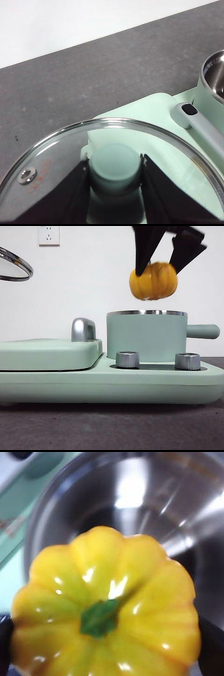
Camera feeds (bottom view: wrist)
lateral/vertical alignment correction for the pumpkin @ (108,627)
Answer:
0.1 centimeters right, 0.9 centimeters up
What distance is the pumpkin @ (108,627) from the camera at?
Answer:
10.8 centimeters
